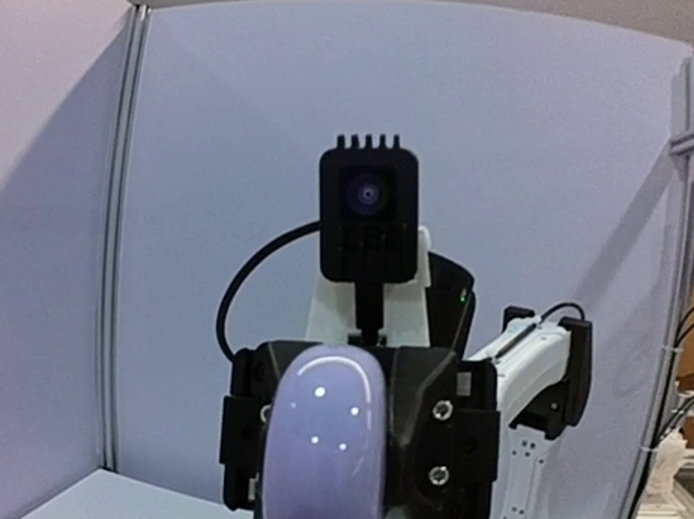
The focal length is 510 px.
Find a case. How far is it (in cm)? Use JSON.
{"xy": [326, 464], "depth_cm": 7.8}
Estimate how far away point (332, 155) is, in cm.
17.4
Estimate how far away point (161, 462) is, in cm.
96.2
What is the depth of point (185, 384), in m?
0.931
